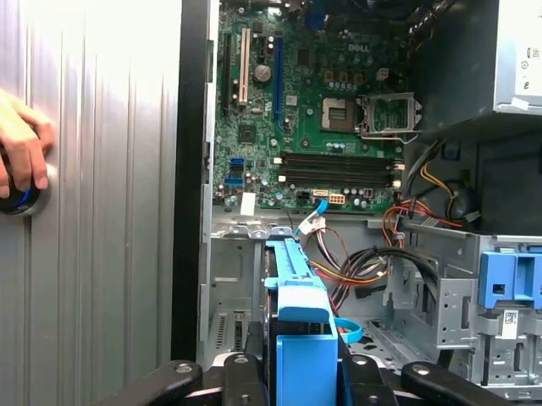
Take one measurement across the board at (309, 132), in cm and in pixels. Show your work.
True size ~ 21.6 cm
Edges: (306, 207), (315, 29)
Size in pixels = sqrt((315 - 306)**2 + (207 - 29)**2) = 178 px
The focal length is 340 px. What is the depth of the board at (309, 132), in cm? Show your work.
Distance = focal length * true size / size in pixels = 340 * 21.6 / 178 = 41.3 cm
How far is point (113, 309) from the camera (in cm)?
41.4
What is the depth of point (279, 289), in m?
0.126
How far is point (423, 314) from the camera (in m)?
0.383
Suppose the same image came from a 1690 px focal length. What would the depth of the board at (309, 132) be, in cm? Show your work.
Distance = focal length * true size / size in pixels = 1690 * 21.6 / 178 = 205.1 cm
